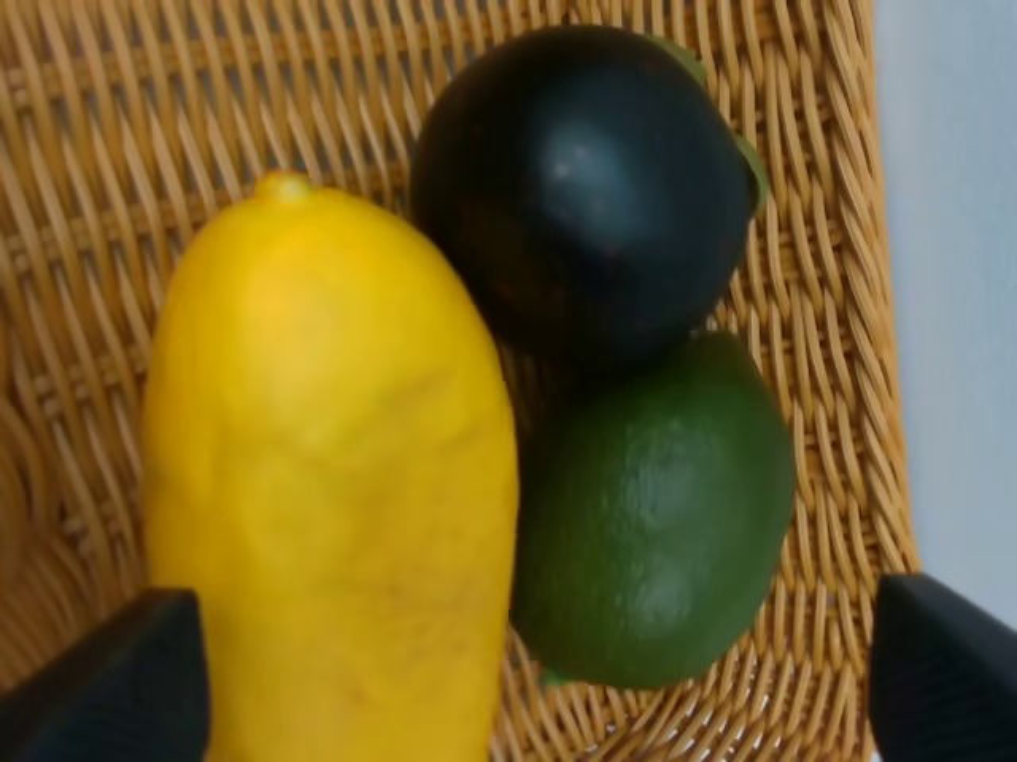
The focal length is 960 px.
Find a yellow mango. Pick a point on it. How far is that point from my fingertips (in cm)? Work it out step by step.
Where the fingertips would meet: at (532, 625), depth ≈ 12.0 cm
Yellow mango: at (326, 477), depth ≈ 13.1 cm
Ahead = object depth − fingertip depth = 13.1 − 12.0 = 1.1 cm
Right of the fingertips ≈ -2.8 cm
Down from the fingertips ≈ -1.7 cm
Straight-line distance = √(ahead² + right² + down²) = √(1.1² + (-2.8)² + (-1.7)²) = 3.5 cm
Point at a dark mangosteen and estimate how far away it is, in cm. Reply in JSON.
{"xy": [580, 175], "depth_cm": 14.6}
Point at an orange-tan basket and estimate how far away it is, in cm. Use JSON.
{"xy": [127, 127], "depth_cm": 16.4}
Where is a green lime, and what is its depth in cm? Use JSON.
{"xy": [655, 508], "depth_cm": 17.6}
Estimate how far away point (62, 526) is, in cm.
16.4
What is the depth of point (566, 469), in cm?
18.6
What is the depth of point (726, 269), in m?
0.166
